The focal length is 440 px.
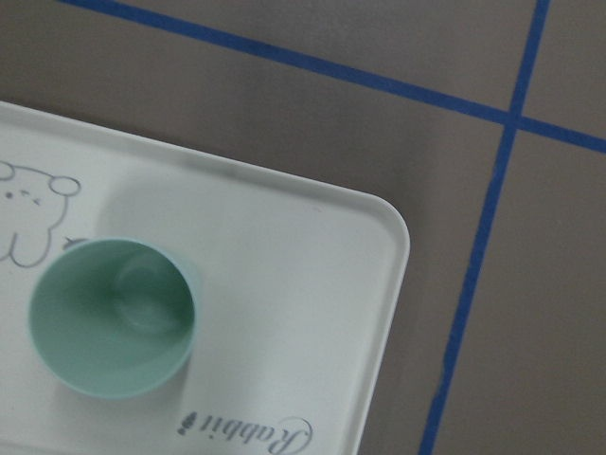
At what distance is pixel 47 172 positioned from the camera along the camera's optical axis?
0.280 metres

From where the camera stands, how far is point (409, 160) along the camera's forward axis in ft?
1.009

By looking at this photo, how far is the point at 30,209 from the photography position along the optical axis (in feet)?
0.917

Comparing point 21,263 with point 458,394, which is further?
point 458,394

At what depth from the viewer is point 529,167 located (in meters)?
0.316

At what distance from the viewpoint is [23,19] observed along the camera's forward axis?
0.925ft

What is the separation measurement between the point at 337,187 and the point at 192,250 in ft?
0.348

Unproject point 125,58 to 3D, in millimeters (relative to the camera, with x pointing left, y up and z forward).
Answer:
(117, 111, 288)

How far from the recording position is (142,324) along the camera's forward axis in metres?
0.286

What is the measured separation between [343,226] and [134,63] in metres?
0.176

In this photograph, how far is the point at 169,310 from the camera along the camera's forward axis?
289 mm

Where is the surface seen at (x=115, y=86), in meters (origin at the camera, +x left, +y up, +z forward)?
(0.123, 0.092, 0.288)

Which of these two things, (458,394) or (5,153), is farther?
(458,394)

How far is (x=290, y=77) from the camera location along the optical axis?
0.299 metres

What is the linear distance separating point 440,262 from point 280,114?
153 mm

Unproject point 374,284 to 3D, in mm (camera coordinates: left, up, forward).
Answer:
(-49, -41, 303)

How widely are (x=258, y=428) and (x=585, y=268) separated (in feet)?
0.859

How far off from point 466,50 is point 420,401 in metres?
0.251

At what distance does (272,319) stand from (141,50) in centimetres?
20.0

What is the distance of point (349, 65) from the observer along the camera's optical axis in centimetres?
30.3
